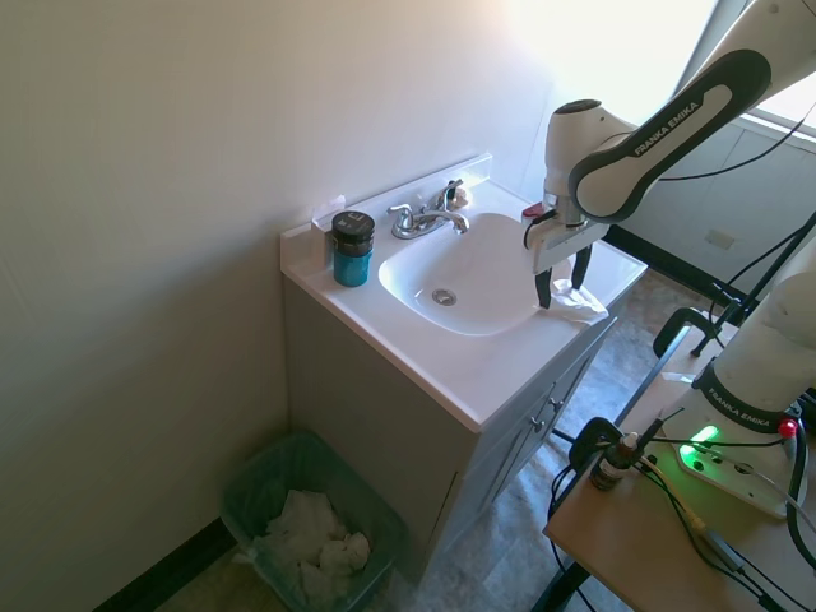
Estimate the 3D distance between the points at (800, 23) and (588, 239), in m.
0.42
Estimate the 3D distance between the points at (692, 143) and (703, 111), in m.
0.04
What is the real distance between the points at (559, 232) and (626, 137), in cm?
17.8
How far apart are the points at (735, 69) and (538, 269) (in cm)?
37.8
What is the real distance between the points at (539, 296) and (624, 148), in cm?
34.1
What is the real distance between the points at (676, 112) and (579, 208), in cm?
16.0
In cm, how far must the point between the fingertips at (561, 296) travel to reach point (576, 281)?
4.3
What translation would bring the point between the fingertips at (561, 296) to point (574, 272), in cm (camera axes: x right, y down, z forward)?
2.5, -4.5, 0.2
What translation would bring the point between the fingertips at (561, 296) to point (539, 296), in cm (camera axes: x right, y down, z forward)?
-4.8, 0.1, -2.9
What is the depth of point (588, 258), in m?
0.92
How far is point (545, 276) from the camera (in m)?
0.87
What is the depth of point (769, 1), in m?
0.53
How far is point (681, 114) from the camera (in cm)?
57.6
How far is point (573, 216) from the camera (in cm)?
80.0
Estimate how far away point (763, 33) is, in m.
0.53
